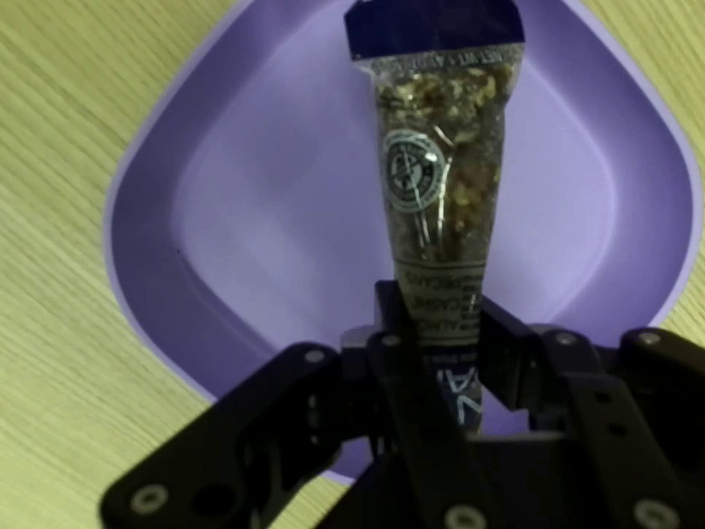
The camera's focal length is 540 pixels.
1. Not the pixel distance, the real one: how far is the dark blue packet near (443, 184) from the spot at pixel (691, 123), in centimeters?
13.1 cm
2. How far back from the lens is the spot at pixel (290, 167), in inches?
8.1 in
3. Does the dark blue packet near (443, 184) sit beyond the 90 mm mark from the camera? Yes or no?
Yes
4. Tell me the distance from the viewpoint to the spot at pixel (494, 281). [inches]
8.9 in
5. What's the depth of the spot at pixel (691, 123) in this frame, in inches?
8.1 in
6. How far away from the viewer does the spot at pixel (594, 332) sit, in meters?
0.220 m
